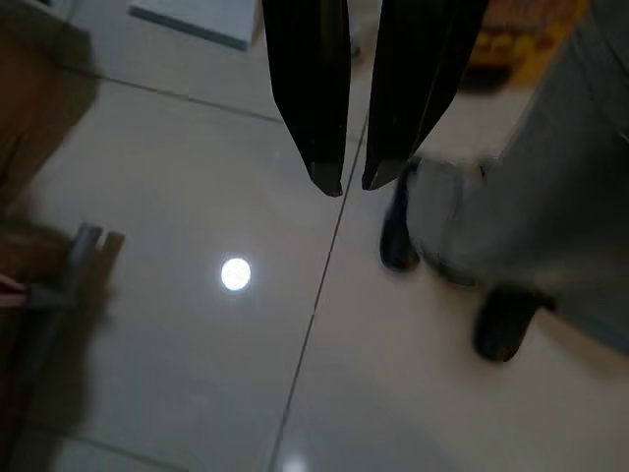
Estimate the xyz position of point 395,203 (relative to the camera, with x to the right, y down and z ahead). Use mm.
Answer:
(124, -61, 598)

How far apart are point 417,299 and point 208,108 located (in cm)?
45.5

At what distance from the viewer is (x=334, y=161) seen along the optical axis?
0.084 metres

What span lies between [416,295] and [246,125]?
385 millimetres

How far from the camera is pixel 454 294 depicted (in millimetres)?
613

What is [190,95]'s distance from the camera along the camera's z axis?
641 millimetres

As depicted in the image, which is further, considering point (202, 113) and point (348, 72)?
point (202, 113)

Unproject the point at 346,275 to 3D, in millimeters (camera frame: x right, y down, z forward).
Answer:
(49, 52, 610)

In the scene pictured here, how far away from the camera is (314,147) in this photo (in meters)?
0.081

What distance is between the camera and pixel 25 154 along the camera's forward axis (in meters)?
0.632

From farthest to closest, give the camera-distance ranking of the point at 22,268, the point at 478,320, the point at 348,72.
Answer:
the point at 478,320 > the point at 22,268 > the point at 348,72

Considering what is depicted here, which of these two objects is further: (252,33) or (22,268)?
(252,33)

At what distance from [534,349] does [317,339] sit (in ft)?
1.124

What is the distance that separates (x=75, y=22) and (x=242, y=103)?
1.123 ft

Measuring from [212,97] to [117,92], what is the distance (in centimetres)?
16.6

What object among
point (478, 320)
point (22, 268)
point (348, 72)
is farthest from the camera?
point (478, 320)

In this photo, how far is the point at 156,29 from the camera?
0.668 m

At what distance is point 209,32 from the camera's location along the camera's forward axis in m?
0.637

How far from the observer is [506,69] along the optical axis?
581 mm

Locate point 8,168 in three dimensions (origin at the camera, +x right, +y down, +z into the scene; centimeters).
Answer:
(-49.5, -12.0, 62.3)

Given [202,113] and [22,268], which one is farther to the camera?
[202,113]

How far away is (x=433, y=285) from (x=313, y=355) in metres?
0.217

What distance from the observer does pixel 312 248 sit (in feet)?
2.025
